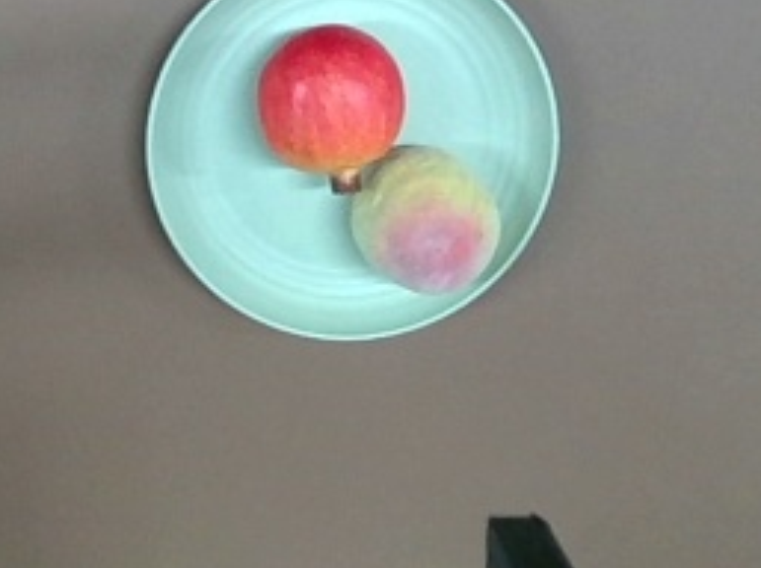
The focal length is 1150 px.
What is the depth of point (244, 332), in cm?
68.0
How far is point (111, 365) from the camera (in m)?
0.685
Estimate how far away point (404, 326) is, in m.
0.663
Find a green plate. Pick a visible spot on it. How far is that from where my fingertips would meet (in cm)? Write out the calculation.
Where the fingertips would meet: pixel (151, 539), depth ≈ 16.4 cm
Green plate: pixel (256, 223), depth ≈ 65.9 cm
Forward = object depth - fingertip depth = 65.9 - 16.4 = 49.5 cm
Right of the fingertips ≈ 2.8 cm
Down from the fingertips ≈ -0.2 cm
Straight-line distance = √(forward² + right² + down²) = √(49.5² + 2.8² + (-0.2)²) = 49.6 cm
